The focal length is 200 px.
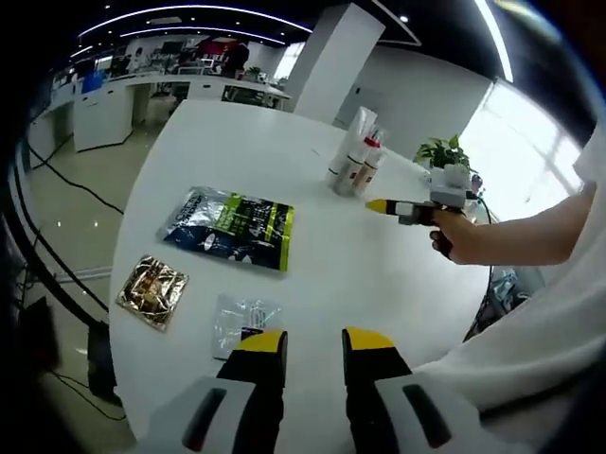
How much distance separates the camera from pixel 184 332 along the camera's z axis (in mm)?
132

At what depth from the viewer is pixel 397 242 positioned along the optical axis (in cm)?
37.1

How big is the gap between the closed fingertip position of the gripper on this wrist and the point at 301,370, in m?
0.07

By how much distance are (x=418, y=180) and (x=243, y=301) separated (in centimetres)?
111.1

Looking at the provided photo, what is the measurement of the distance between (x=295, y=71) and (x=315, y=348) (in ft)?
10.84

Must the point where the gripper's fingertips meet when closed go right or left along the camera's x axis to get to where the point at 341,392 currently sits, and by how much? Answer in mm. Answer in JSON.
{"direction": "right", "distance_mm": 30}

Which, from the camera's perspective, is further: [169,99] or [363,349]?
[169,99]

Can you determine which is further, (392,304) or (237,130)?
(237,130)

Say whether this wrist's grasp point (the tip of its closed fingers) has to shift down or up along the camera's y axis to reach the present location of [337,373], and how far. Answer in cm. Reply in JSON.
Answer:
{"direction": "down", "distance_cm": 7.7}

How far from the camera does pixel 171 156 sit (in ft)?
0.94

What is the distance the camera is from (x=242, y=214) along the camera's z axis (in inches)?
9.95

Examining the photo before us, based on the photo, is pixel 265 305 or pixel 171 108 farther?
pixel 171 108

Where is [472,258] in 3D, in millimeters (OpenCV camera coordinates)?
(253, 29, 238)

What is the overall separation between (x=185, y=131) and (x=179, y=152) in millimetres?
134

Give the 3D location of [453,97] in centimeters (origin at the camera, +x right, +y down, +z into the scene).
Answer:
(189.8, -191.2, 165.2)

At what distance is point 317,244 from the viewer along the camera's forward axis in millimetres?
276

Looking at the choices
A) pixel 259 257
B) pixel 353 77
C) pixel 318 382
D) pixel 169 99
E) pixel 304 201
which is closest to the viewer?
pixel 318 382

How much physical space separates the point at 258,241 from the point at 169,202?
139 mm

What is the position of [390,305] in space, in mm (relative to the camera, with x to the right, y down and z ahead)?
(107, 89, 248)

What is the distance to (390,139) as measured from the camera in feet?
8.45

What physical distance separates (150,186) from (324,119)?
9.716 feet

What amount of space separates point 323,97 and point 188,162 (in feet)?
9.05

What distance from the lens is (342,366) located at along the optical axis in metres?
0.17

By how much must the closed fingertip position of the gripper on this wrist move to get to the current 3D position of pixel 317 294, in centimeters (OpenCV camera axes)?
(0.9, 1.1, 9.4)

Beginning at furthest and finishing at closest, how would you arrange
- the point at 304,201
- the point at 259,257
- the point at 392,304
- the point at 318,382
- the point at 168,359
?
the point at 304,201, the point at 392,304, the point at 259,257, the point at 318,382, the point at 168,359

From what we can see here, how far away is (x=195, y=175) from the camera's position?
0.912 ft

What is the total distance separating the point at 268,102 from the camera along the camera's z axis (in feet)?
8.94
